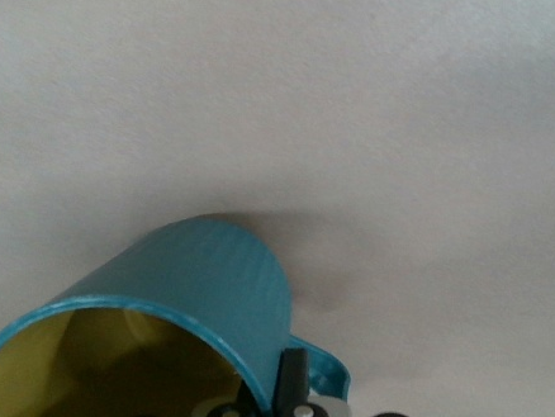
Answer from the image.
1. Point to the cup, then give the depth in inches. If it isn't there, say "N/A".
(200, 284), 5.6 in
